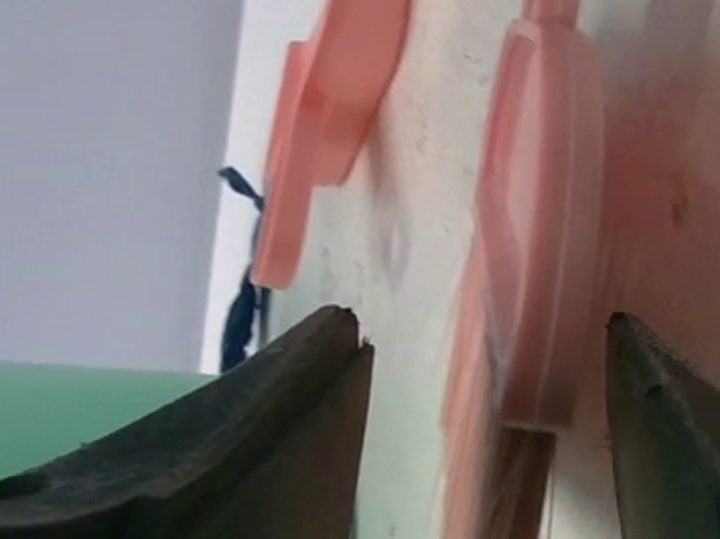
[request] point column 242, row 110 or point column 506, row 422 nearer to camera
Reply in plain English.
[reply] Comparing point column 242, row 110 with point column 506, row 422, the nearer to the camera is point column 506, row 422.
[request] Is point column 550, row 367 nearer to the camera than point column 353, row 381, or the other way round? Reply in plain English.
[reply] Measured from the camera, the closer of point column 353, row 381 and point column 550, row 367 is point column 550, row 367.
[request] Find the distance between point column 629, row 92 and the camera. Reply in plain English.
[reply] The z-distance from the camera to point column 629, row 92 is 189 mm.
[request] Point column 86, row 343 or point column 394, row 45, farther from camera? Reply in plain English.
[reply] In this photo, of point column 86, row 343 and point column 394, row 45, the more distant one is point column 86, row 343.
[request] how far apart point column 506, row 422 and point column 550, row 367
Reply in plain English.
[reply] The actual distance between point column 506, row 422 and point column 550, row 367 is close to 10 mm.
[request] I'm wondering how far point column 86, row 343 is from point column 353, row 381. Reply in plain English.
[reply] From point column 353, row 381 to point column 86, row 343 it is 684 mm.
